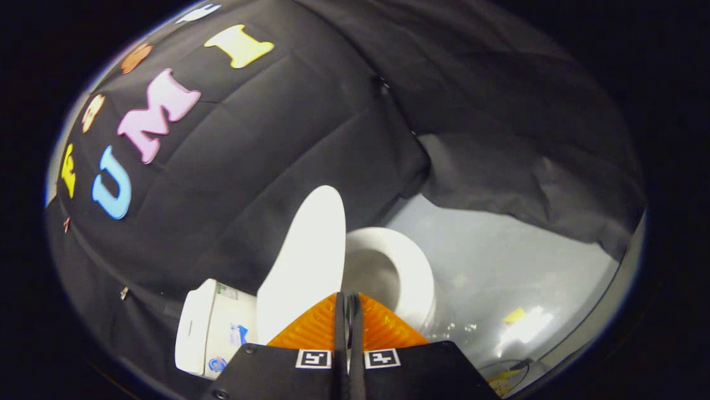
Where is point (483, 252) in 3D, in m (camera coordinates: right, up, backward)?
(0.462, -0.204, -0.592)

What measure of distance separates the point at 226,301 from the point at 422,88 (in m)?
1.05

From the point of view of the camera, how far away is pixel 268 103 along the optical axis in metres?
0.62

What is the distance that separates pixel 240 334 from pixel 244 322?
5.4cm

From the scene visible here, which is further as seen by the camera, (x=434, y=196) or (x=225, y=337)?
(x=434, y=196)

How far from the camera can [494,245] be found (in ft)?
1.91

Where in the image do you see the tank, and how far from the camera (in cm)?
[205,327], 28.0 cm

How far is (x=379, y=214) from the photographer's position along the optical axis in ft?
3.64

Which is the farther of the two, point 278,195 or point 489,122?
point 278,195

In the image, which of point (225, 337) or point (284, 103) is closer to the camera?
point (225, 337)

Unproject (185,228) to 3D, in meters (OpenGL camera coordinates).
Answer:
(-0.763, -0.130, -0.661)

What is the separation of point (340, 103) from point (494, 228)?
0.82m

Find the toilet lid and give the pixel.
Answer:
(306, 257)

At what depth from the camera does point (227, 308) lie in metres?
0.40

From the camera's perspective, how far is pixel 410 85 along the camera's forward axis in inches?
25.56

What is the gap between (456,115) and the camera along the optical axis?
63.8 cm

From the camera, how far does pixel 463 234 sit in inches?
27.88

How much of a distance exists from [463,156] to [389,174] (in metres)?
0.39

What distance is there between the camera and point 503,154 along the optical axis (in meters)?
0.60
